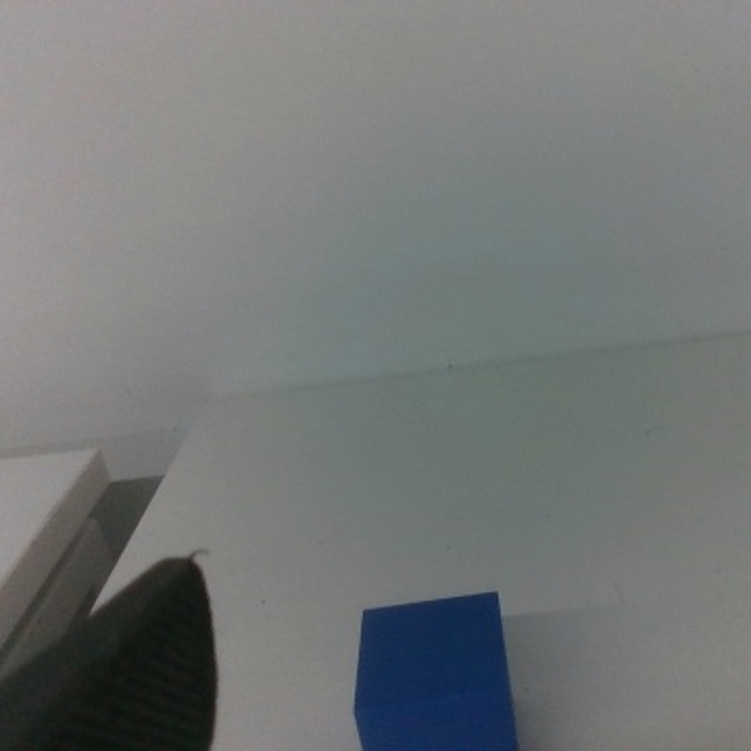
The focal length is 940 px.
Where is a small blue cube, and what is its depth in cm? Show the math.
Pixel: (434, 681)
Edge pixels: (358, 688), (507, 670)
Size in pixels = sqrt((507 - 358)**2 + (688 - 670)**2) = 150 px
Actual size ~ 4.9 cm
Distance = focal length * actual size / size in pixels = 940 * 4.9 / 150 = 30.7 cm
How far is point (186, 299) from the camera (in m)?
0.626
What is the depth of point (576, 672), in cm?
37.6
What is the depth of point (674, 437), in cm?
53.2
